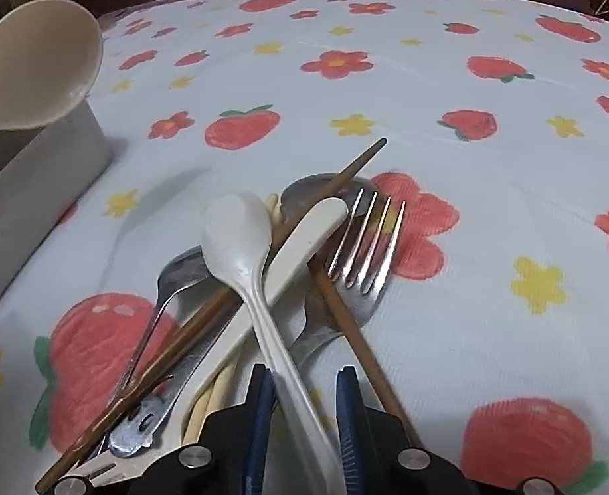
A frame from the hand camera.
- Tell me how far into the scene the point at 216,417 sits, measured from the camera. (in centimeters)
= 9.3
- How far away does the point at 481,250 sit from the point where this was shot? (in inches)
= 6.3
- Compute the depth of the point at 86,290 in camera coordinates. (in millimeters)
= 183
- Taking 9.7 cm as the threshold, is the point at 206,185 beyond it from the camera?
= yes
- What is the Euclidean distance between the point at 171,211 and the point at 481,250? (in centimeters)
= 15.5
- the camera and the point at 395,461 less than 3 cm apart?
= no
